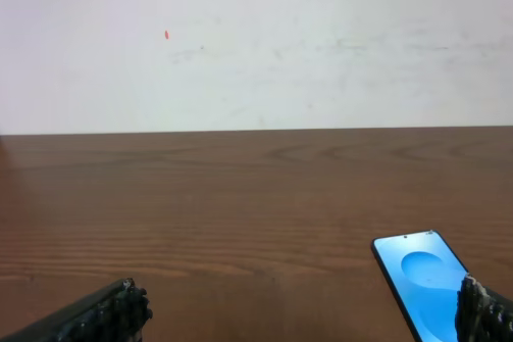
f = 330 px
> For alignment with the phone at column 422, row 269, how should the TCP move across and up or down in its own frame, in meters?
right 0.111 m, down 0.136 m
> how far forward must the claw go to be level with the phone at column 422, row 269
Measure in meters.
approx. 0.173 m
